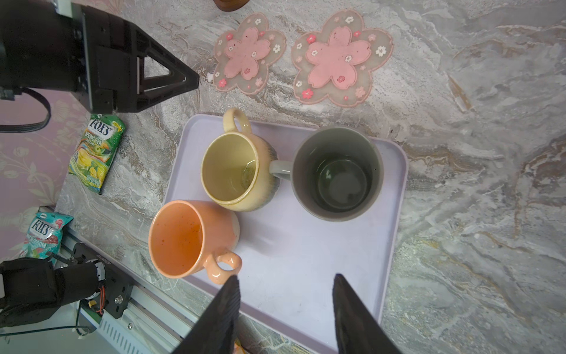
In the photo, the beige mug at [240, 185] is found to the left of the gripper.
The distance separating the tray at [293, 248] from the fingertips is 20.5 centimeters.
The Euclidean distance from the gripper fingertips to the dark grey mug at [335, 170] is 20.5 centimeters.
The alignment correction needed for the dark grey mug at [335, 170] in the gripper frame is 7.4 centimeters to the right and 3.6 centimeters down.
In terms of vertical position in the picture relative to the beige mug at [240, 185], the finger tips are further down.
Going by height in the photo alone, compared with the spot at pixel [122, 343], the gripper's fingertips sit higher.
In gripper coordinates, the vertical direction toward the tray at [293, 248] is down.
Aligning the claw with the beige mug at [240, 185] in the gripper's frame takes 6.5 centimeters to the left and 6.9 centimeters down.
